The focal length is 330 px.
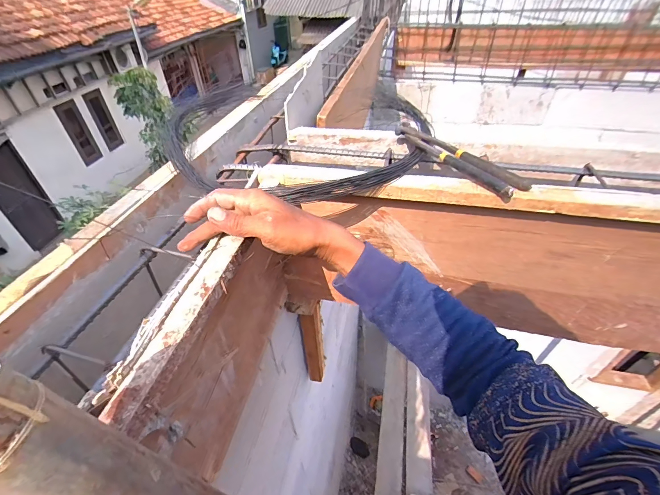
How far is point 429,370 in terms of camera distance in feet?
1.166

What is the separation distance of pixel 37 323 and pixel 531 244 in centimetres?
60.1

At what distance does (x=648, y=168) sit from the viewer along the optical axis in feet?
1.657

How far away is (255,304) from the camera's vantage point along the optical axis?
516 millimetres

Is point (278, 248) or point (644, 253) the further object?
point (644, 253)

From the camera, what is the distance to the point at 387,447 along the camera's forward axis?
192.6cm

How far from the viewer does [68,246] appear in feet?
1.168

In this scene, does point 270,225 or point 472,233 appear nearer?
point 270,225

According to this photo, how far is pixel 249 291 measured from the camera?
0.491m

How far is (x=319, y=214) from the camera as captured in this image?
1.714 ft

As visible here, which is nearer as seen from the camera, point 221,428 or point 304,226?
point 304,226

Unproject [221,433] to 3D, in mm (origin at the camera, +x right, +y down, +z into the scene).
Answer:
(-148, 253, 447)

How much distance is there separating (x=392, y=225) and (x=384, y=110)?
1.345m

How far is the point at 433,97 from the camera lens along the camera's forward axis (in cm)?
166.2

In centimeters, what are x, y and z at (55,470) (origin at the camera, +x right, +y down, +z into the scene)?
(-13.5, 11.0, 16.2)

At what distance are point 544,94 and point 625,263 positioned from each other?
142.9 cm

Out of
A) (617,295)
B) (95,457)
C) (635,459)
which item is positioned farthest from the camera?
(617,295)

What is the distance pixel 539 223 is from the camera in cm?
44.8

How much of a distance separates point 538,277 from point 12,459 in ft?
2.004

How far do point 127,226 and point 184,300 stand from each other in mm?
153

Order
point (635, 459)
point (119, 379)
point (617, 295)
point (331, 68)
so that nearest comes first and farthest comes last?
point (635, 459) → point (119, 379) → point (617, 295) → point (331, 68)

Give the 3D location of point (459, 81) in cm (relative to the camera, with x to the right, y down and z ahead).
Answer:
(62.6, -80.0, 158.9)

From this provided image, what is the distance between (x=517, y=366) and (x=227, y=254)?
1.015 feet
